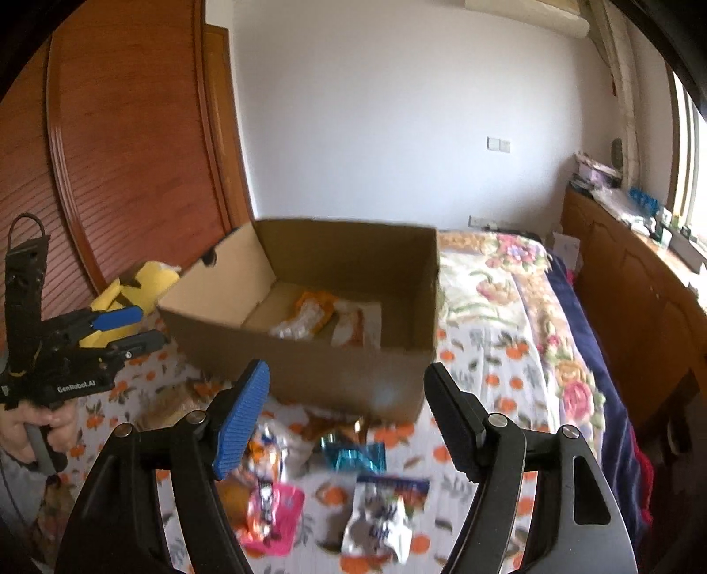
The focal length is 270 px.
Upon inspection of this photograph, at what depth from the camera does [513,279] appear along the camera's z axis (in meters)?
0.88

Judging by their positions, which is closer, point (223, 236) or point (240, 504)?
point (240, 504)

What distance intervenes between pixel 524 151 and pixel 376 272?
5.857ft

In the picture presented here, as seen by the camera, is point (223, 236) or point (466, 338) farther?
point (223, 236)

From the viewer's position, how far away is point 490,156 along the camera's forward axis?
1.50 metres

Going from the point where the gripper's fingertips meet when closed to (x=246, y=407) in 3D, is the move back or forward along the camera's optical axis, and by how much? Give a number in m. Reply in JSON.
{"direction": "back", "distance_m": 0.043}

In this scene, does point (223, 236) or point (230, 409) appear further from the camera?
point (223, 236)

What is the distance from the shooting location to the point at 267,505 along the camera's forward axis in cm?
17.8

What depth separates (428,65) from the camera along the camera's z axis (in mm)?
1243

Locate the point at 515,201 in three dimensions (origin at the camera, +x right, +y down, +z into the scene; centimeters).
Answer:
(122.3, -66.1, 161.8)

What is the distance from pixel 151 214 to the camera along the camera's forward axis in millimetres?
751

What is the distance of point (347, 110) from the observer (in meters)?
1.58

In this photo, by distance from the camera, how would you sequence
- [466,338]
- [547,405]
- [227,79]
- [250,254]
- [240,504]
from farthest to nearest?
1. [227,79]
2. [250,254]
3. [466,338]
4. [547,405]
5. [240,504]

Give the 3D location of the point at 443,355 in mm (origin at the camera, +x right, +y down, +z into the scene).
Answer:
(126, 81, 331)

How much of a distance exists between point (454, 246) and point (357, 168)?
1.08 m

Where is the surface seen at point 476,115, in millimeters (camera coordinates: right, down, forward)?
(856, -1172, 1361)

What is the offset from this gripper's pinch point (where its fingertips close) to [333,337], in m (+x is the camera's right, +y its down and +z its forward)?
(-0.019, 0.023, 0.226)

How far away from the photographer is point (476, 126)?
1409 millimetres

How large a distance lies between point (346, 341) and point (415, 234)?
6.86 inches

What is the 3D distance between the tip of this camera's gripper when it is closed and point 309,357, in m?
0.10

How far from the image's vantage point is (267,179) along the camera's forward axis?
6.732ft

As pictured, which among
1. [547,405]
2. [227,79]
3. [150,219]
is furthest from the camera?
[227,79]

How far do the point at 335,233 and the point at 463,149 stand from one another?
64.78 inches

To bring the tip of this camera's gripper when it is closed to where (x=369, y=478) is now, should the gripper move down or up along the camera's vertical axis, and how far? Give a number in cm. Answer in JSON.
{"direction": "down", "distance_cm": 13.3}

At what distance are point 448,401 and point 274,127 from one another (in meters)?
2.21

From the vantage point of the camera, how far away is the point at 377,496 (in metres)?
0.19

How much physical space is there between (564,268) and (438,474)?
1141 millimetres
